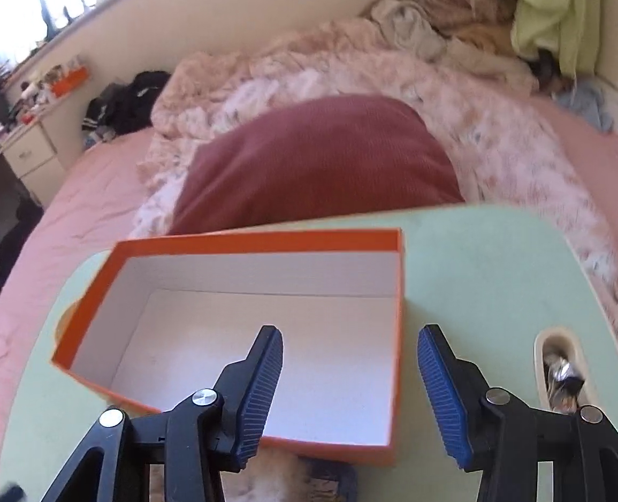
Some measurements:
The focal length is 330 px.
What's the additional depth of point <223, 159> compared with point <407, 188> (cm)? around 10.2 centimetres
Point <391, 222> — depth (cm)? around 28.8 centimetres
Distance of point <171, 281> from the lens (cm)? around 28.1 centimetres
